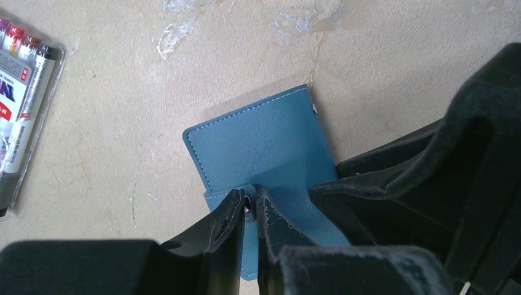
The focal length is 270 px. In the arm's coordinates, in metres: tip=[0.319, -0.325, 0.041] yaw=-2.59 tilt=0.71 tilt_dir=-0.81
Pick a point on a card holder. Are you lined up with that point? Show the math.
Card holder: pixel (264, 138)
Where the gripper would land if it went straight down: (259, 182)
Error right in the image ≈ 0.006 m
Error up in the image ≈ 0.030 m
Image right, in the arm's axes = (cos(yaw), sin(yaw)) = (cos(-2.59), sin(-2.59)) = (-0.852, -0.524)
Image up, in the arm's axes = (-sin(yaw), cos(yaw)) = (0.524, -0.852)
Move = error right × image right + error up × image up = 0.006 × (-0.852, -0.524) + 0.030 × (0.524, -0.852) = (0.011, -0.029) m
New position = tip + move = (0.319, -0.325) + (0.011, -0.029) = (0.330, -0.354) m
Length of the move = √(0.011² + (-0.029)²) = 0.031 m
Lined up (within 0.02 m)? 0.031 ≥ 0.02, so no
